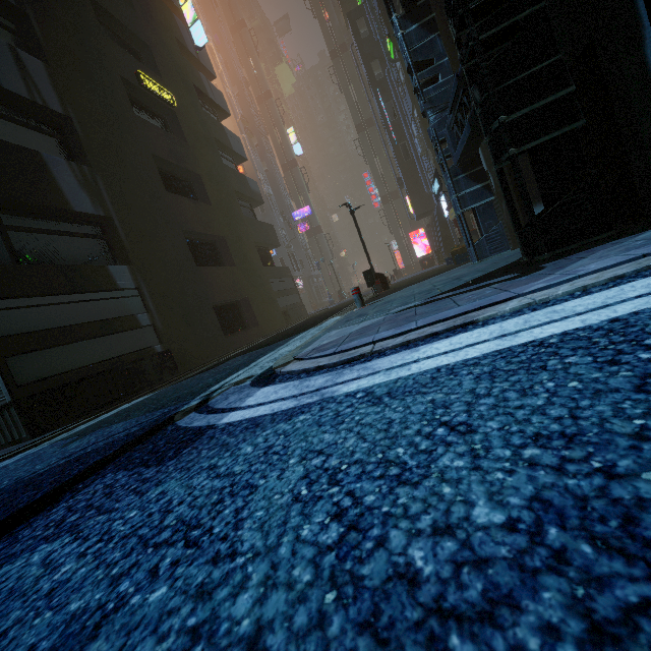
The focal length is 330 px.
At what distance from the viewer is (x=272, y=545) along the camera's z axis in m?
0.85

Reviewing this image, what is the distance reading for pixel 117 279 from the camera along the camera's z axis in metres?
9.05

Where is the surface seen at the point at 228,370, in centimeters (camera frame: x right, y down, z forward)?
(-170, 79, 571)

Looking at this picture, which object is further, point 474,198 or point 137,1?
point 137,1

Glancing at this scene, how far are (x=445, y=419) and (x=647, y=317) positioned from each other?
3.37 ft

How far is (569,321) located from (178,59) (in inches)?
881

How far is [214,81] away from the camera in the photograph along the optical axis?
31859 millimetres

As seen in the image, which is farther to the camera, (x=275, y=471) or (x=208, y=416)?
(x=208, y=416)

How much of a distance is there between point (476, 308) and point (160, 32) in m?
21.7

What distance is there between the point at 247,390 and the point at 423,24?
32.9 ft

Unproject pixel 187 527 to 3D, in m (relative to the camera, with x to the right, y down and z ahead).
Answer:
(-0.46, 0.68, 1.09)

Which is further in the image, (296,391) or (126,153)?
(126,153)

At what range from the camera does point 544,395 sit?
108cm

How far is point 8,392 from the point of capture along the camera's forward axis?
6.04 metres

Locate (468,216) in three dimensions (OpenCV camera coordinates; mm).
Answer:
(6322, -4837, 14398)

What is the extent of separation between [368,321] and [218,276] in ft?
35.1

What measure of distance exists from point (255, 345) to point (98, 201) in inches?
239

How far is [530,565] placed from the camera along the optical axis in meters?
0.56

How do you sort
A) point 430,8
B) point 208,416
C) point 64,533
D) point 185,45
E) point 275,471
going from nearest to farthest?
point 275,471 < point 64,533 < point 208,416 < point 430,8 < point 185,45

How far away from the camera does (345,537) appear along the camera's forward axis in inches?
30.8

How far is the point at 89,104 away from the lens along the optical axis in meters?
10.2

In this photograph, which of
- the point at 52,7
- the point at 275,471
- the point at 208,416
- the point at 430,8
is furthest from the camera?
the point at 52,7

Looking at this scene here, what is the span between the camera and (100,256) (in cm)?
937
